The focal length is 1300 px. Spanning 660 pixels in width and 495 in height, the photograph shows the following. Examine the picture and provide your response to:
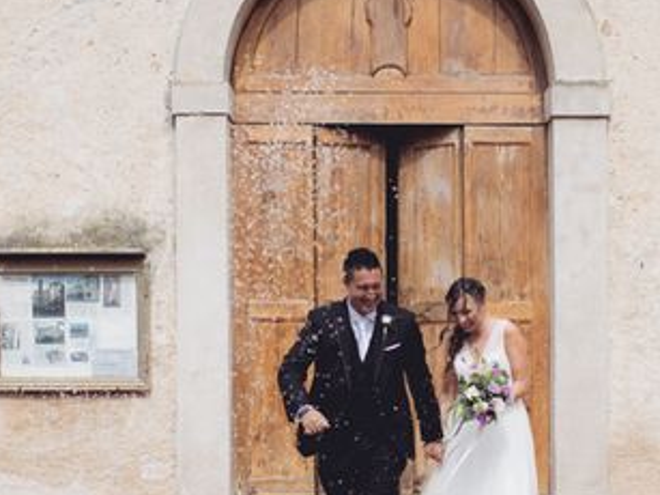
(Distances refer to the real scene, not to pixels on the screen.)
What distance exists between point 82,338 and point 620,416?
364 centimetres

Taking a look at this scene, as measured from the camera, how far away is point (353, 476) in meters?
6.71

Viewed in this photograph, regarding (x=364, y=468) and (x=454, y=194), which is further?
(x=454, y=194)

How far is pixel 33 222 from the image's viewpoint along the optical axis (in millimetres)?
8738

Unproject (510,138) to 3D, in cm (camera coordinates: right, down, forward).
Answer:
(126, -75, 908)

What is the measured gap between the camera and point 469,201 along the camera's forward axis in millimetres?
9068

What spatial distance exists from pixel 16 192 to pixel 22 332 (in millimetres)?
933

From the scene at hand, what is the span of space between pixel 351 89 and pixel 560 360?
92.9 inches

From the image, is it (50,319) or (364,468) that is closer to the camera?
(364,468)

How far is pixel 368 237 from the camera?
358 inches

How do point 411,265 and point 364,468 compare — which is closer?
point 364,468

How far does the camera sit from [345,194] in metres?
9.09

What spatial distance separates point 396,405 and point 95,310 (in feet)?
8.84

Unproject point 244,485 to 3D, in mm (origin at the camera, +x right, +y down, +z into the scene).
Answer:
(-594, 1639, 8912)

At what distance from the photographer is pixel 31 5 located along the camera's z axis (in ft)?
28.8

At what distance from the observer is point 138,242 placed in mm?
8733

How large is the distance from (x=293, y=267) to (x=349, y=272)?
2.16m

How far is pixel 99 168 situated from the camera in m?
8.76

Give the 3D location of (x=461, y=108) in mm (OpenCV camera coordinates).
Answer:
(914, -962, 9117)

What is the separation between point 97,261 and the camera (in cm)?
871

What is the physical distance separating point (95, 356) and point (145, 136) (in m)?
1.50
